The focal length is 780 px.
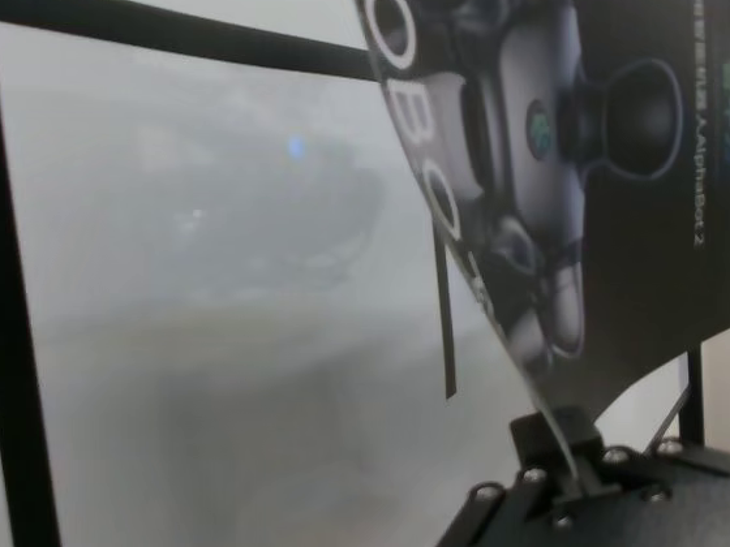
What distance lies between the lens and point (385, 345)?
421 millimetres

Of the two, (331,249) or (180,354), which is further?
(331,249)

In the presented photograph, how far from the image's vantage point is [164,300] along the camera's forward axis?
11.08 inches

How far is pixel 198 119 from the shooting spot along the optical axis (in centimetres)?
29.7

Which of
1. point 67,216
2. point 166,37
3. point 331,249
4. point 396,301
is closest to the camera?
point 67,216

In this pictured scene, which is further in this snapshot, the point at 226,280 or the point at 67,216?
the point at 226,280

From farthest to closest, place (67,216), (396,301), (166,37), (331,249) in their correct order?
(396,301) > (331,249) > (166,37) > (67,216)

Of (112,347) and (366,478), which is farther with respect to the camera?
(366,478)

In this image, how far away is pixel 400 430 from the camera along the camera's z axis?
0.434 m

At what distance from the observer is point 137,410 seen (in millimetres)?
270

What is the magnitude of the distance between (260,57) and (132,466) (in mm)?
171

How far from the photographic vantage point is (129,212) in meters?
0.268

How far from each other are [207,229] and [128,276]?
43mm

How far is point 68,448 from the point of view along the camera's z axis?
24.6cm

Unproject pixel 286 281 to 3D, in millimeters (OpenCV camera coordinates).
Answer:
(-35, 4, 344)

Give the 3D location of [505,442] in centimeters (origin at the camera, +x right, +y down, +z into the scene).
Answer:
(10.0, 12.1, 55.9)

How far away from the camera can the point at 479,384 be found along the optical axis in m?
0.527

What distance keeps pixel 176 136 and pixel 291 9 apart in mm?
96

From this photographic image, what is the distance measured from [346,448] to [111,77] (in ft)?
0.685

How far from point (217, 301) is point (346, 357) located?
0.328 ft

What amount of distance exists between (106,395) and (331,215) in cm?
15.1

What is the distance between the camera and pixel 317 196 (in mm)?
365

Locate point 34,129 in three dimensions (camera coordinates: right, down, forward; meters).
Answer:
(-0.099, -0.043, 0.238)
